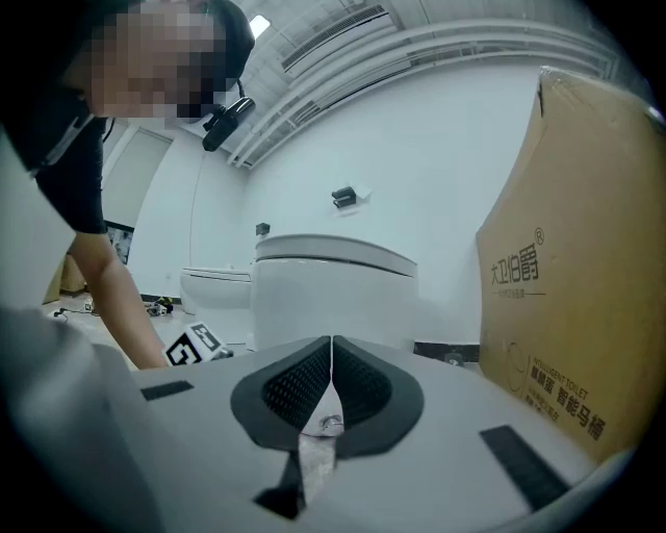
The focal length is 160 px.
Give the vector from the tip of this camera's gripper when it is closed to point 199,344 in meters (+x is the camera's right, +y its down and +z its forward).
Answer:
(-0.180, 0.061, 0.057)

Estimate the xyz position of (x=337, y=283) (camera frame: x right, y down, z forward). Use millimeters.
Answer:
(7, 39, 289)

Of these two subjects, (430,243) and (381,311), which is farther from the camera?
(430,243)

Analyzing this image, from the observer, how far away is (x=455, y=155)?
723mm

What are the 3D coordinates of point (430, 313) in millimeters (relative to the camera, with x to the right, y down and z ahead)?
(507, 270, 729)

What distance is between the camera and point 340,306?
29.0 centimetres

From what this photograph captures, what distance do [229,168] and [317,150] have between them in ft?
6.39

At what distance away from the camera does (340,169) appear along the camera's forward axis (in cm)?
123.8

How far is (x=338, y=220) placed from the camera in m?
1.17

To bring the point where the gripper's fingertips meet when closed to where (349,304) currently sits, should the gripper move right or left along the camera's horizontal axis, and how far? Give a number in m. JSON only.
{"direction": "right", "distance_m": 0.036}

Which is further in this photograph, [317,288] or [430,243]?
[430,243]

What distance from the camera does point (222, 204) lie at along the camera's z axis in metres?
2.19

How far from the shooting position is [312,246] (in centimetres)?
28.2

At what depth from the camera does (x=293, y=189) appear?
1.58 m

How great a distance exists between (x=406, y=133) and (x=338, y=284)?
1.32m

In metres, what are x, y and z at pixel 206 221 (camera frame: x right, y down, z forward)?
(-1.965, -0.639, 1.994)

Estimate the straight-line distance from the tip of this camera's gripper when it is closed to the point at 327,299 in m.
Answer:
0.18

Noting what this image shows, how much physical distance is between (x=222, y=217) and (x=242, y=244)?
67.2 centimetres

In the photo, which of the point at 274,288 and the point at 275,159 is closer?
the point at 274,288

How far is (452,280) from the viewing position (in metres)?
0.69

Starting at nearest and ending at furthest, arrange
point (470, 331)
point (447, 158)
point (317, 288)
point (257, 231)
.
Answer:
point (317, 288)
point (470, 331)
point (447, 158)
point (257, 231)

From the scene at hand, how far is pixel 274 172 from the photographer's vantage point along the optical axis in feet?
6.37

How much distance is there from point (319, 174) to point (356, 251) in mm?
1359

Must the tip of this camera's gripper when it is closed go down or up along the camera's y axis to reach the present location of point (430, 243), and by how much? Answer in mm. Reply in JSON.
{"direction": "up", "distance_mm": 160}

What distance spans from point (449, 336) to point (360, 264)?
73.2 cm

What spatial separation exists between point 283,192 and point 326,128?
89.3 cm

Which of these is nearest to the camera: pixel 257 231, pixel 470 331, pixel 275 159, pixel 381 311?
pixel 381 311
